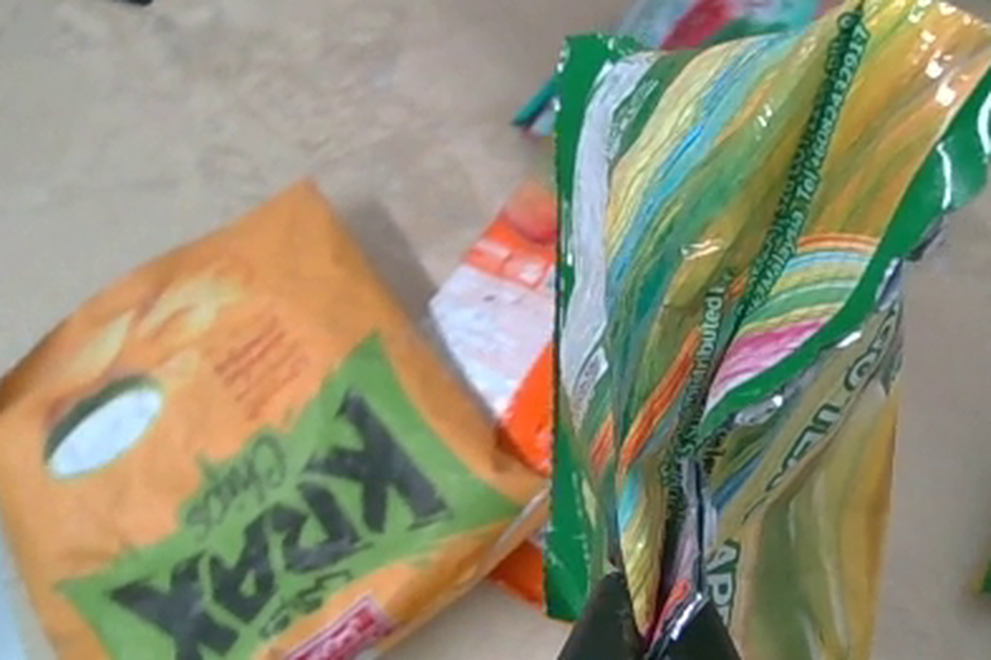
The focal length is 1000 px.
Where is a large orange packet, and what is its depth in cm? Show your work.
Location: (248, 479)
Opposite edges: (48, 632), (426, 341)
Size in pixels = √((426 − 48)² + (632 − 341)²) = 477 px
Actual size ≈ 14.5 cm
Depth = focal length × actual size ÷ size in pixels = 1000 × 14.5 ÷ 477 = 30.4 cm
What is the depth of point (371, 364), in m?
0.322
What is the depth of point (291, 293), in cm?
34.0
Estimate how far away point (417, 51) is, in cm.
46.4
